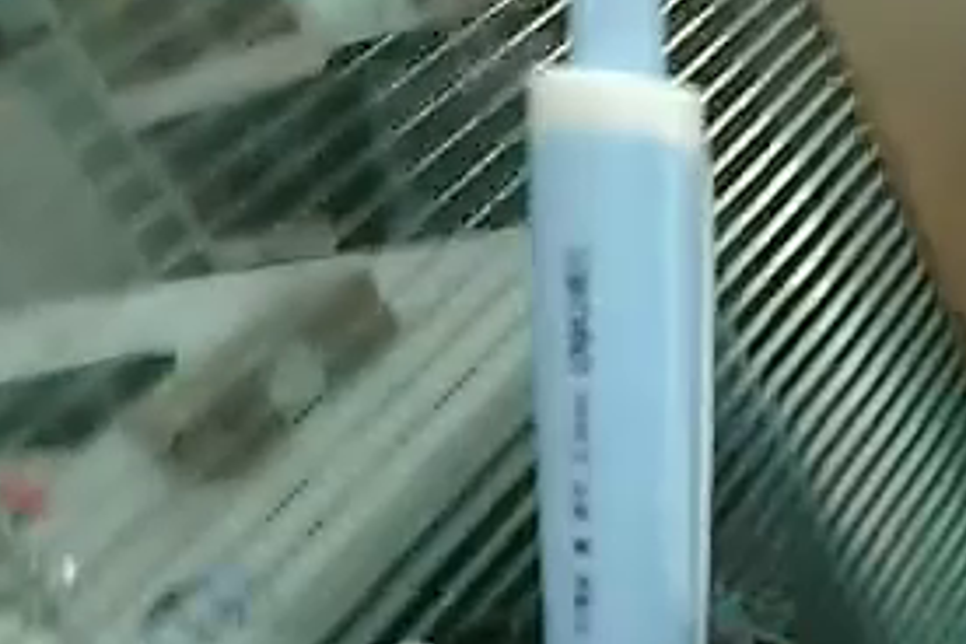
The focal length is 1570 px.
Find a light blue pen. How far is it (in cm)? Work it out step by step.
Location: (607, 428)
Edges: (543, 571), (708, 567)
Span in pixels = √((708 − 543)² + (571 − 567)²) = 165 px
True span ≈ 1.4 cm
Distance from the camera = focal length × true span / span in pixels = 1570 × 1.4 / 165 = 13.3 cm
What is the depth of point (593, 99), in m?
0.122
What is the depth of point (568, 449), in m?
0.128
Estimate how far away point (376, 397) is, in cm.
89.7
